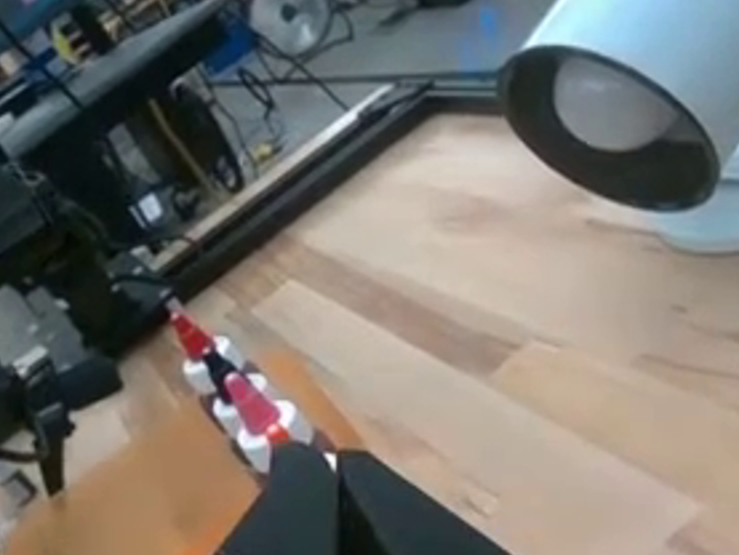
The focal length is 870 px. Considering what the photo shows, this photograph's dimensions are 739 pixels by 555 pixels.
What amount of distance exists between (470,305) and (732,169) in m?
0.154

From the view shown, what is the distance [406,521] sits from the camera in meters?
0.083

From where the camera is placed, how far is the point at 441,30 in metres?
4.484

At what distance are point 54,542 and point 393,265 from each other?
0.989 feet

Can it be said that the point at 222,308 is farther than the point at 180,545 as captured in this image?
Yes

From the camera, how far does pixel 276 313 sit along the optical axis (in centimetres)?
65.6

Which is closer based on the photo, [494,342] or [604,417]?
[604,417]

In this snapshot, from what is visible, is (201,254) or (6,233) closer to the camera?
(6,233)

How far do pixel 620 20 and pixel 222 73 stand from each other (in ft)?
15.694

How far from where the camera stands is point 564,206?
573mm

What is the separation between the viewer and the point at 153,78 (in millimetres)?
1300

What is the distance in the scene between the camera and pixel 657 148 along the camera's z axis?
0.426 metres

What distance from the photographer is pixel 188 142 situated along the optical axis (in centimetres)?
201.8

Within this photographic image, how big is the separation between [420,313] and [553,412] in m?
0.149

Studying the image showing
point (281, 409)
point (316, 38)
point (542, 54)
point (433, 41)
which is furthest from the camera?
point (316, 38)

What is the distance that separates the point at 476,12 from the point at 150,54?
132.99 inches

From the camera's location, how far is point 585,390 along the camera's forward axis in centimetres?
42.1

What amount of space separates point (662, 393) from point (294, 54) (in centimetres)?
495.8

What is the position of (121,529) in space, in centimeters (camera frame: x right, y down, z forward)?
(-13.7, 13.9, 45.9)

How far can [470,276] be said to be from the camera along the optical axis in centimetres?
56.2

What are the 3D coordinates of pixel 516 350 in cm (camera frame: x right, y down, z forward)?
(7.5, 3.9, 47.2)

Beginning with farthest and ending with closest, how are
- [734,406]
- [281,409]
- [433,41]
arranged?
1. [433,41]
2. [734,406]
3. [281,409]

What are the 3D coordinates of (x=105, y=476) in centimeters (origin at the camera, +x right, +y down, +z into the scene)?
(-14.1, 10.6, 44.3)
